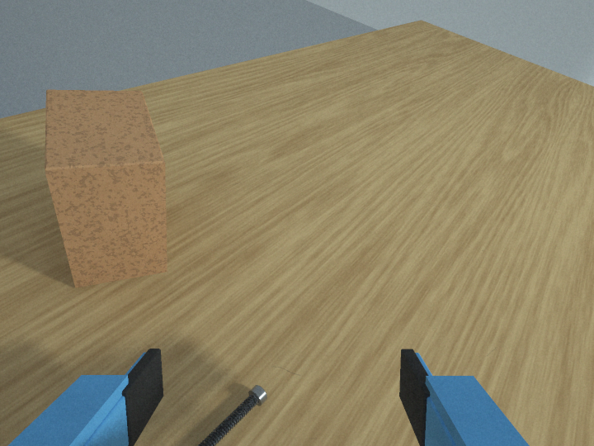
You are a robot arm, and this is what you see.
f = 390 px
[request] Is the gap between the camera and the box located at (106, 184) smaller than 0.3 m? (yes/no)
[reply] yes
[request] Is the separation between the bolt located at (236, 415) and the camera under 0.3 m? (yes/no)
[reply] yes
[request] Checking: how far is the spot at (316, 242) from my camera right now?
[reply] 0.304 m or so.
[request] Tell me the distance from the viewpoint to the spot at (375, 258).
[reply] Close to 0.305 m.
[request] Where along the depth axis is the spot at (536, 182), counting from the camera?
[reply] 0.458 m or so.
